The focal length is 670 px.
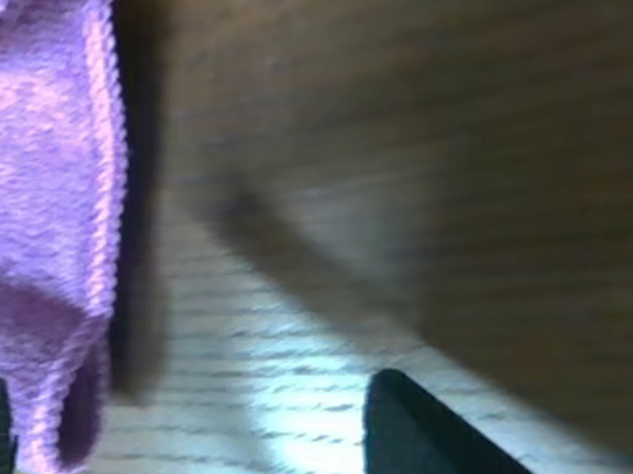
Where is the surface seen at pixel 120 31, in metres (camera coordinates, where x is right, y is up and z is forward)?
(-0.039, 0.042, 0.128)

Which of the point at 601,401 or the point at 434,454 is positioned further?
the point at 601,401

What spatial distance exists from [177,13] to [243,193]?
0.122ft

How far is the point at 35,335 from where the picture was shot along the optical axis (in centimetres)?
11.9

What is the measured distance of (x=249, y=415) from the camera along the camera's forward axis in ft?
0.423

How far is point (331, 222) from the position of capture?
0.119 m

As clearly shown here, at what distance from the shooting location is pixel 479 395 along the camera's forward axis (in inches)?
4.52

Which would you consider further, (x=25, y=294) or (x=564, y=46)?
(x=25, y=294)

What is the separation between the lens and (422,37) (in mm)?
110

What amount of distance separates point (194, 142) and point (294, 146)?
2.0 centimetres

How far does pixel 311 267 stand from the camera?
0.121 meters

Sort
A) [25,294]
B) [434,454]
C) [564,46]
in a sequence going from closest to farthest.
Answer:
[434,454]
[564,46]
[25,294]

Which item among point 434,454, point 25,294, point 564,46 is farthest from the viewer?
point 25,294

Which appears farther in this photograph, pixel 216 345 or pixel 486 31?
pixel 216 345

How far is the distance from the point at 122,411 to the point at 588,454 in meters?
0.085

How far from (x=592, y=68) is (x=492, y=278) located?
34mm

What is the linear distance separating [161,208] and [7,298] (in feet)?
0.117

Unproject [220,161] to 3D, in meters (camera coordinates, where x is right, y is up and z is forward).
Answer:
(-0.018, 0.014, 0.124)

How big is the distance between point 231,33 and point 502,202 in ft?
0.179

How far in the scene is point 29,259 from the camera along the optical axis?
0.126m

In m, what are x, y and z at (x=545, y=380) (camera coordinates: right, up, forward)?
(0.034, -0.021, 0.111)

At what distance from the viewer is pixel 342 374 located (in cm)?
12.2

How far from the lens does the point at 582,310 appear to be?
10.8 cm
